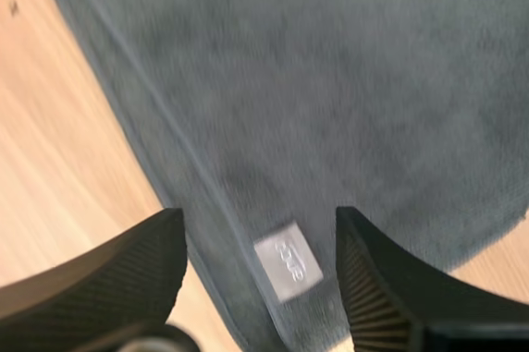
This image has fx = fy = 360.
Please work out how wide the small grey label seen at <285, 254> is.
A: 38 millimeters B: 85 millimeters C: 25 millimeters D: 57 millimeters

C

